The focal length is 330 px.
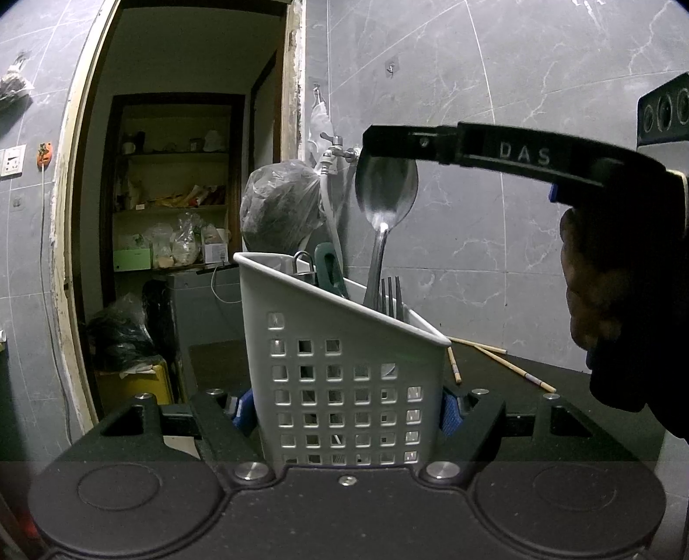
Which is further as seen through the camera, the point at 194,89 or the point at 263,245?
the point at 194,89

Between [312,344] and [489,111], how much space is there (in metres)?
0.597

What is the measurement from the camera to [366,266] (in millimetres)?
897

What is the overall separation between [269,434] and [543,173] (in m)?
0.141

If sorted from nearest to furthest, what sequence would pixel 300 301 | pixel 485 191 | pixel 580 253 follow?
1. pixel 300 301
2. pixel 580 253
3. pixel 485 191

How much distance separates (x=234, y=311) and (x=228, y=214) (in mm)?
1046

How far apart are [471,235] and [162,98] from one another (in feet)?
7.168

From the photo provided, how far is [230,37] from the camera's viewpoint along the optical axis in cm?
172.7

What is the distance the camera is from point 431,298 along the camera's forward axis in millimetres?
687

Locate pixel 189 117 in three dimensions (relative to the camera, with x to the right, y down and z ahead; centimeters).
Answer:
(-108.6, -115.6, 190.6)

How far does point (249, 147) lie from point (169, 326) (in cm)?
123.7

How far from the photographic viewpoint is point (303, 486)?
0.180 feet

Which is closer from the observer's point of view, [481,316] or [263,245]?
[481,316]

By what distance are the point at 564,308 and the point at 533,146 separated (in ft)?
1.414

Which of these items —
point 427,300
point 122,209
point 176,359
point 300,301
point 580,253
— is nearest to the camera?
point 300,301

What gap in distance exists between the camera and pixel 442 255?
2.141ft

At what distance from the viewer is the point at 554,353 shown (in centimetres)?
43.8

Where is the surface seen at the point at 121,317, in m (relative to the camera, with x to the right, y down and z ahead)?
(-1.241, 0.189, 1.506)

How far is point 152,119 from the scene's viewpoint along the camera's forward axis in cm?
178.4

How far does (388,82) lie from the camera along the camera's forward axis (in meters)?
0.738

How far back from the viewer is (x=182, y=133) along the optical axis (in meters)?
1.892

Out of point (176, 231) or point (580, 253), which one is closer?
point (580, 253)

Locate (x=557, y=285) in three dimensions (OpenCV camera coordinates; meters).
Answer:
(0.333, 0.003, 0.435)
